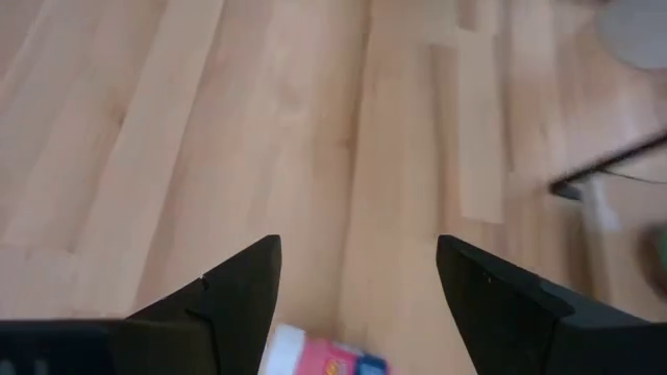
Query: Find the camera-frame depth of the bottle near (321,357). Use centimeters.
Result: Somewhere near 19.7 cm.
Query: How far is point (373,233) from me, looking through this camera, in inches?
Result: I'd estimate 10.3 in.
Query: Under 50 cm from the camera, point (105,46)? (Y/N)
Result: Y.
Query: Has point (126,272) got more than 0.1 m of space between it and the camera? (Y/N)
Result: Y.
